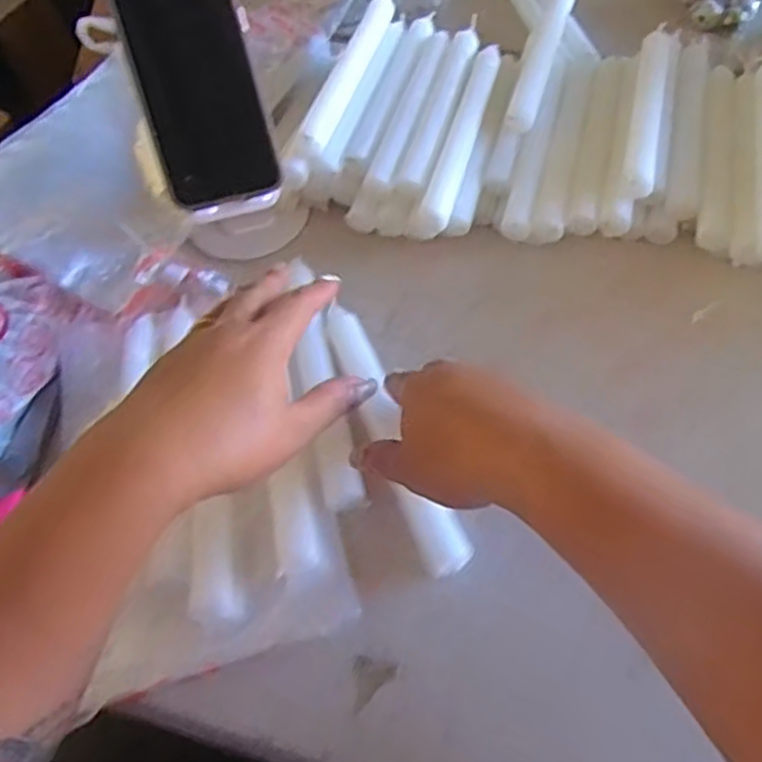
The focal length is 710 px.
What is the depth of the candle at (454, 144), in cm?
54.5
